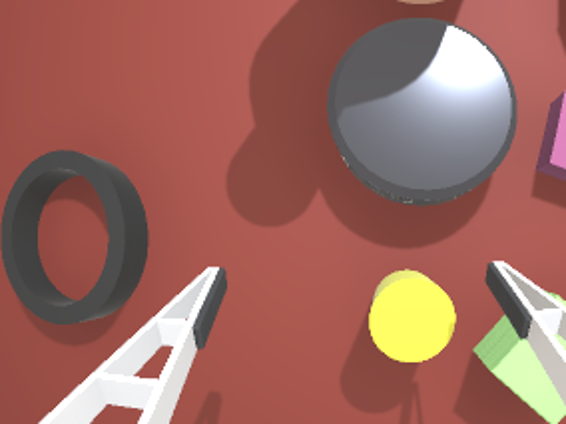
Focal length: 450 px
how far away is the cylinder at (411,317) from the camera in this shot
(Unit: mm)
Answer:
approximately 157 mm
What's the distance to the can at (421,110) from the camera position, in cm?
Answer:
approximately 17.8 cm
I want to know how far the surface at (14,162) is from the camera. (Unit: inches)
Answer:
approximately 10.6 in
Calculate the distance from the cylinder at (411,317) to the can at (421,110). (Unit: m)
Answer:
approximately 0.085 m
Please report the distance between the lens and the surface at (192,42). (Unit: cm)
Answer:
approximately 24.4 cm
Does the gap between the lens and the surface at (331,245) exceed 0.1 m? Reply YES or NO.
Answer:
YES
